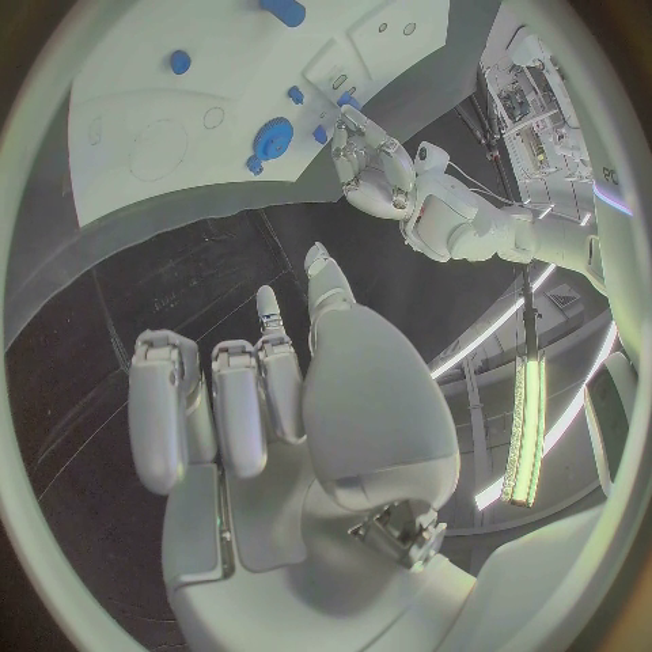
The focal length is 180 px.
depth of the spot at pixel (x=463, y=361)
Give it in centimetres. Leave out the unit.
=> 238
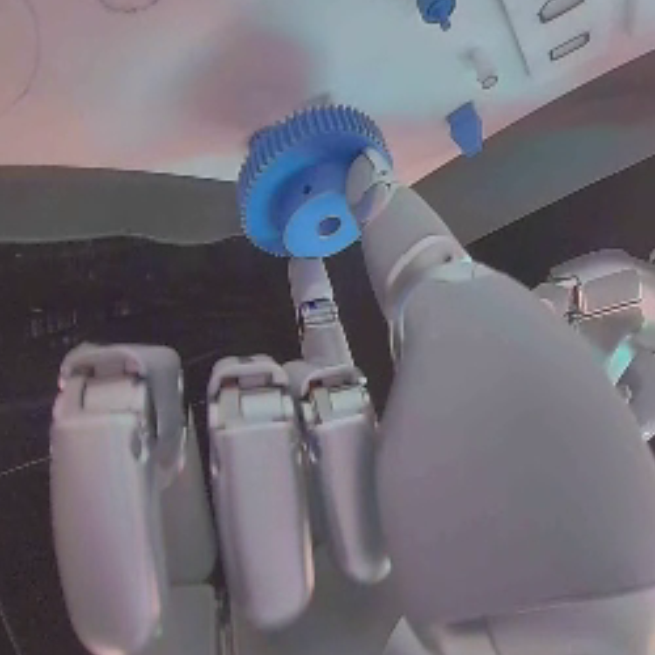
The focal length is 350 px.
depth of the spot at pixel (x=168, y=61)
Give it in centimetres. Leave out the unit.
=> 12
